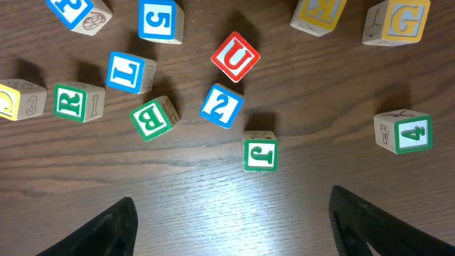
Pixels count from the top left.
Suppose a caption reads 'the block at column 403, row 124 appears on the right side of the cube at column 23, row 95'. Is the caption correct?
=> yes
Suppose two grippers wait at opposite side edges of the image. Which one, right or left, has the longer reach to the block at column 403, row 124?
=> left
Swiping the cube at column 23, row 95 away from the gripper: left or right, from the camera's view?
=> left
